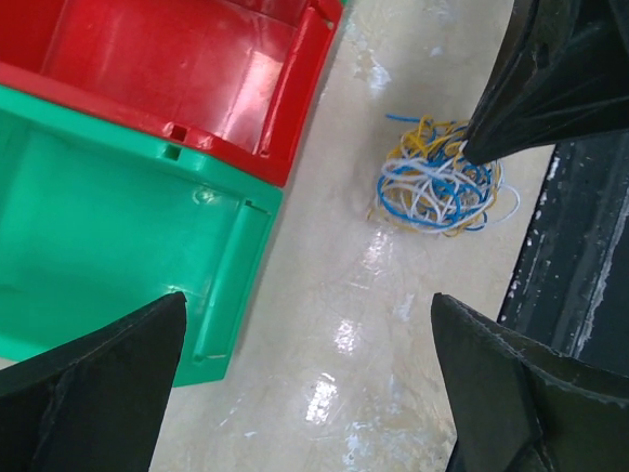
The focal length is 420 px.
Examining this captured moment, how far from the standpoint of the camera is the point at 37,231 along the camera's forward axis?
27.1cm

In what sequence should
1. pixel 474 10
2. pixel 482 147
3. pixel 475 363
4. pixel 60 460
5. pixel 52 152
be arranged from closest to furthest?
1. pixel 60 460
2. pixel 475 363
3. pixel 482 147
4. pixel 52 152
5. pixel 474 10

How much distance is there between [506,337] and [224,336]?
0.18 metres

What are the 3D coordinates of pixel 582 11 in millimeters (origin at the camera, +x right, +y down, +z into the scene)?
(87, -72, 131)

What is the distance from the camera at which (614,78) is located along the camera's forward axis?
0.514 feet

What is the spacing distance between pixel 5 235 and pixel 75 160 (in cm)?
6.3

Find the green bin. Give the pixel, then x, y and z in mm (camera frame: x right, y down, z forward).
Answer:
(87, 244), at (-145, 5, 274)

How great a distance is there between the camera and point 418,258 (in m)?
0.30

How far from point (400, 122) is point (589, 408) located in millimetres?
258

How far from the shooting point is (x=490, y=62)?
0.981 ft

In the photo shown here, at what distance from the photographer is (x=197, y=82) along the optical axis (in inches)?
10.94

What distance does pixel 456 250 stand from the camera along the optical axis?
29.8 centimetres

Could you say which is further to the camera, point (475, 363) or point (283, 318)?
point (283, 318)

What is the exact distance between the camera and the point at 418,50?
0.29 m

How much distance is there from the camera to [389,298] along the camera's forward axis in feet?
0.96

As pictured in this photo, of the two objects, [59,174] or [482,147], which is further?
[59,174]

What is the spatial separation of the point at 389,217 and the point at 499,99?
12.6 cm

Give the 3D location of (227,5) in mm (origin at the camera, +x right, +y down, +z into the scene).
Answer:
(-57, -152, 278)
